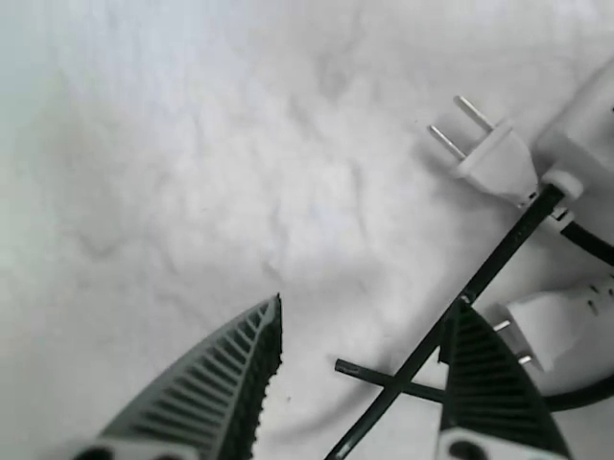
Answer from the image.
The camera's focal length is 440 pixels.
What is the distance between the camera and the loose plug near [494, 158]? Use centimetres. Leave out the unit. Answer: 12.8
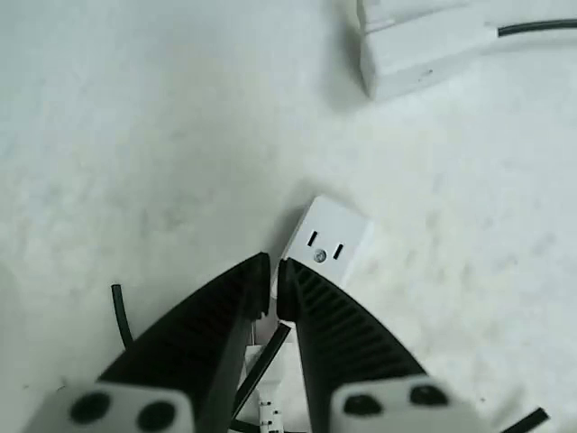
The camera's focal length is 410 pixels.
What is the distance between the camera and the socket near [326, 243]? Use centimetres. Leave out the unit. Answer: 18.5
